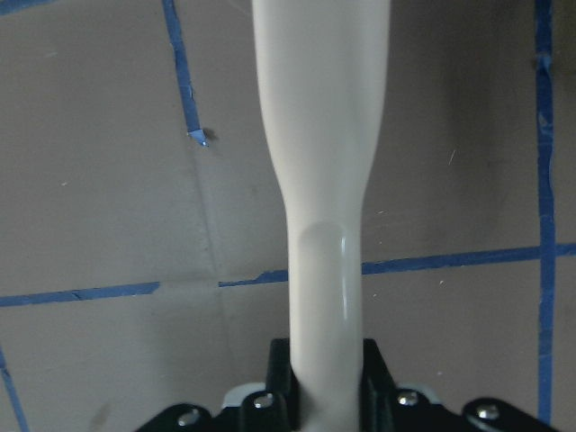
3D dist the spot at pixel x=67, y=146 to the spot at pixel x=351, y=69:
290 millimeters.
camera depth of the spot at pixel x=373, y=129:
134 millimeters.
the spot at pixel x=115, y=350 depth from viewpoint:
381 millimeters.
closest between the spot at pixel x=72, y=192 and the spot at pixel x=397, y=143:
The spot at pixel x=397, y=143.
